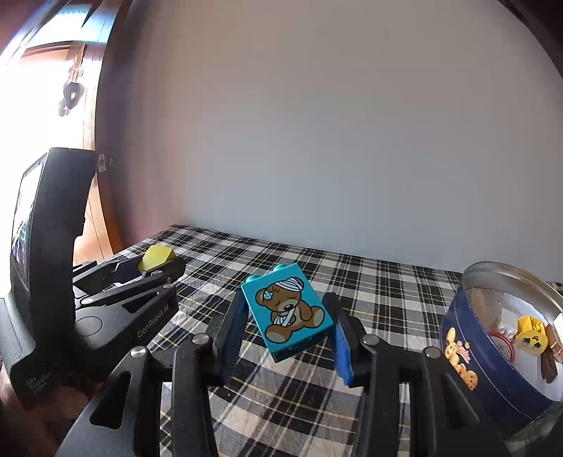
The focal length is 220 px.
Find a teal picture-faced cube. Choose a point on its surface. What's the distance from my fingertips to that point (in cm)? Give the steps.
Where the fingertips would meet: at (285, 301), depth ≈ 12.9 cm
Teal picture-faced cube: at (292, 319), depth ≈ 9.0 cm
Forward = object depth - fingertip depth = 9.0 - 12.9 = -3.9 cm
Right of the fingertips ≈ 0.3 cm
Down from the fingertips ≈ -0.3 cm
Distance = sqrt(forward^2 + right^2 + down^2) = sqrt((-3.9)^2 + 0.3^2 + (-0.3)^2) = 3.9 cm
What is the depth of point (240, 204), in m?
0.44
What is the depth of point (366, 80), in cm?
26.5
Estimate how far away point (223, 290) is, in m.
0.28
